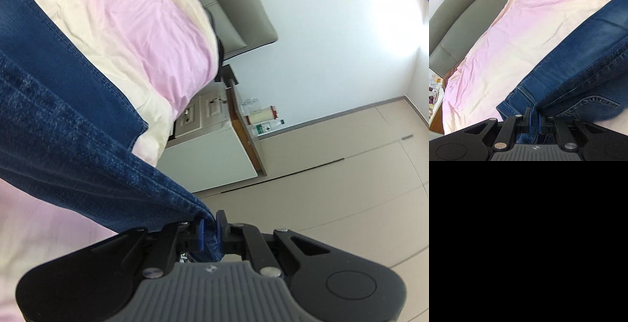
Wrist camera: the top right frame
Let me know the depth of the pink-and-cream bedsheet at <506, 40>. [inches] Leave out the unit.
21.6
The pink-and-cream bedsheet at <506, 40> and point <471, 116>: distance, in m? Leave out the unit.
0.395
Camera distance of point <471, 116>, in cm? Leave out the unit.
46.9
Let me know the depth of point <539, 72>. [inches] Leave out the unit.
14.4
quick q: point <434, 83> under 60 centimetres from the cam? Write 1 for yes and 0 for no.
0
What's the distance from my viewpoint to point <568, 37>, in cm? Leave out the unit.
36.6
